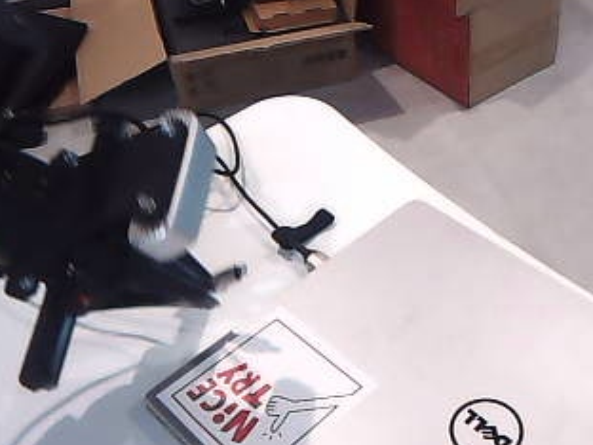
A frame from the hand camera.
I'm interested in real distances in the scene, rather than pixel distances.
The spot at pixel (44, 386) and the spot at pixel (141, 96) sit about 156.1 centimeters from each other.
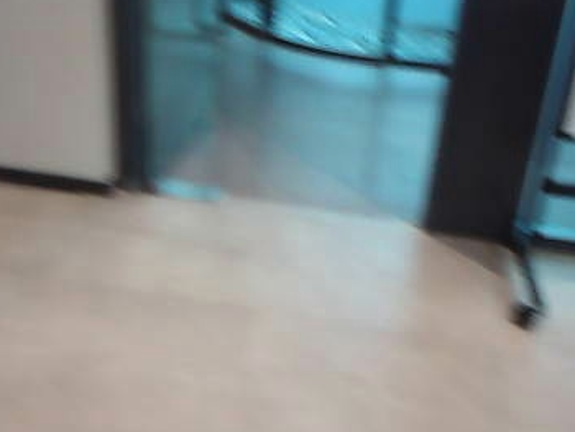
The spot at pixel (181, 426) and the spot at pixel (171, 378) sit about 15.8 centimeters from each other.
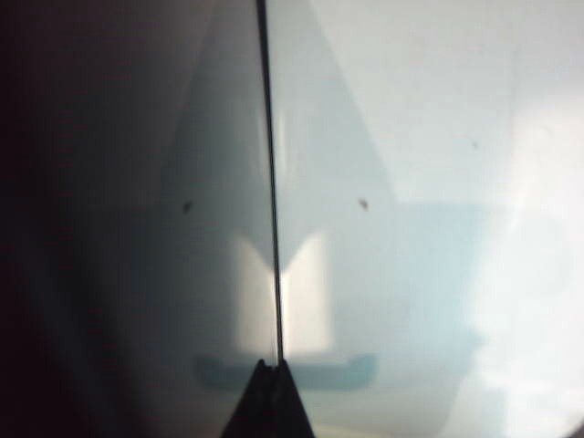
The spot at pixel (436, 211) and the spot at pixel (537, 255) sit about 3.3 centimeters from each other.
